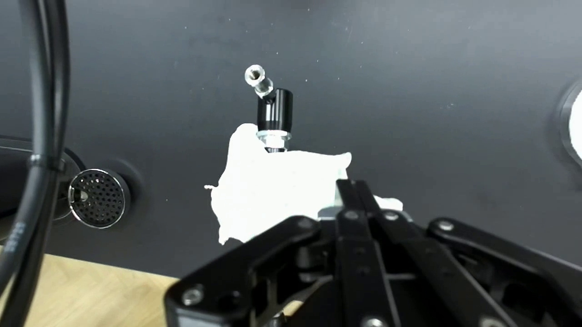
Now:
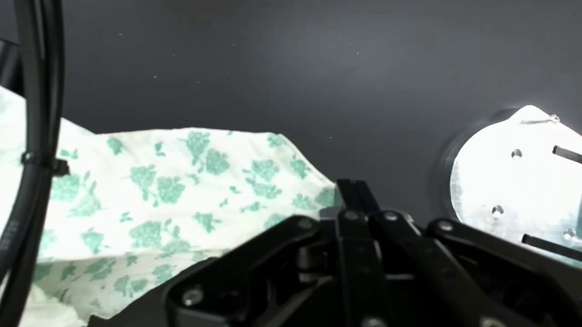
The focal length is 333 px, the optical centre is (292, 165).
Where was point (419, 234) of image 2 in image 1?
on the gripper
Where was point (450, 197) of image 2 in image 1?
[571, 139]
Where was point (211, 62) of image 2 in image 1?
[348, 61]
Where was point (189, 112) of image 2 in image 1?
[335, 102]
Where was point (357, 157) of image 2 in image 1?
[478, 117]
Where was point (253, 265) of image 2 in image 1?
on the gripper
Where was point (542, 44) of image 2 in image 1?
out of view
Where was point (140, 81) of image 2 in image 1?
[297, 85]
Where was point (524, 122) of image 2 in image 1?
out of view
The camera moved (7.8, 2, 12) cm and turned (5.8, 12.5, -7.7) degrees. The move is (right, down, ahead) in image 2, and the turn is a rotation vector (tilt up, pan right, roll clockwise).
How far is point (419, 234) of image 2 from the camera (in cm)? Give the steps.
In image 1: it moves with the camera, so can't triangulate
Depth ≈ 11.4 cm
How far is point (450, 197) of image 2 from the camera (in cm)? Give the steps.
In image 1: (571, 139)
Lens distortion: small
Corrected for the turn = (571, 139) rotated by (-5.8, -12.5, 7.7) degrees = (464, 202)
Shift in x = 464 - 450 = 14 px
Pixels from centre = 464 - 292 = 172 px
Depth = (focal length × move right - pixels from centre × move ahead) / shift = (333 × 7.8 - 172 × 12) / 14 = (2597.4 - 2064) / 14 = 533.4 / 14 = 38.1 cm
